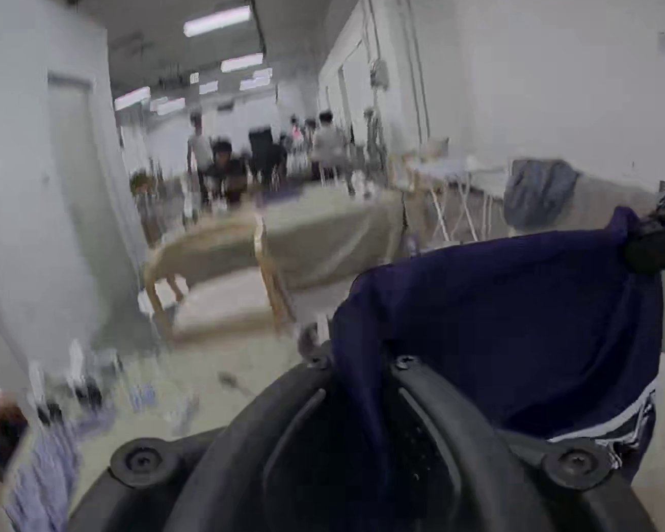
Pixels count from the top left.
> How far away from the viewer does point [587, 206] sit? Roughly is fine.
0.6m
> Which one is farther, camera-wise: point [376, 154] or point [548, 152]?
point [376, 154]
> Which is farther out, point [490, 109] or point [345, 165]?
point [345, 165]
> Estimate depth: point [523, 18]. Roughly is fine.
1.4m
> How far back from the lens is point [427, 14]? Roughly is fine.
2.5m
